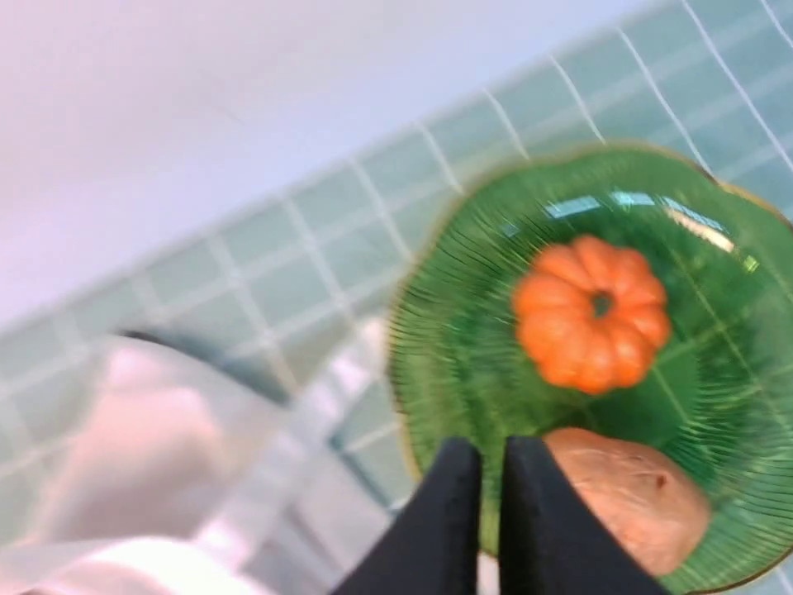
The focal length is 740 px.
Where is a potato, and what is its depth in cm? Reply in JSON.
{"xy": [633, 497], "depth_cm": 36.1}
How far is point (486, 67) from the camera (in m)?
0.459
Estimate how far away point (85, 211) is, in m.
0.378
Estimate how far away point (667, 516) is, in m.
0.361
